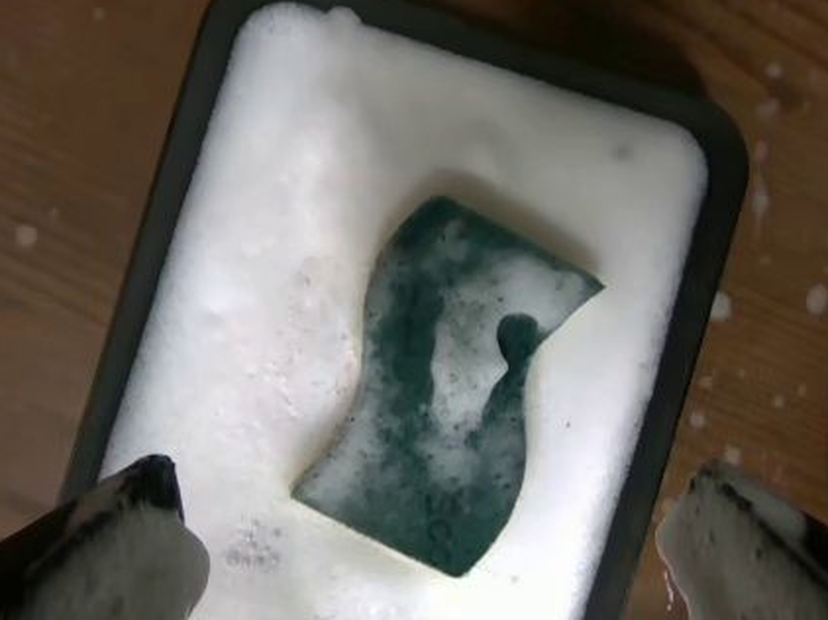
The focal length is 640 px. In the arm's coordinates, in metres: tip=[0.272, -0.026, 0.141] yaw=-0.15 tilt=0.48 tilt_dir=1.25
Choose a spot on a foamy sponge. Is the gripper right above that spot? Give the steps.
Foamy sponge: at (440, 385)
Spot straight below the gripper: (403, 376)
Offset right in the picture: about 0.013 m
Offset up in the picture: about -0.003 m
Picture right, in the arm's axes = (cos(yaw), sin(yaw)) = (cos(-0.15), sin(-0.15)) = (0.989, -0.149)
Picture up, in the arm's axes = (-sin(yaw), cos(yaw)) = (0.149, 0.989)
Move = offset right * picture right + offset up * picture up = 0.013 * (0.989, -0.149) + (-0.003) * (0.149, 0.989) = (0.012, -0.005) m
New position = tip + move = (0.272, -0.026) + (0.012, -0.005) = (0.284, -0.031) m
Length of the move = sqrt(0.012^2 + (-0.005)^2) = 0.013 m
Lined up (within 0.02 m)? 0.013 < 0.02, so yes
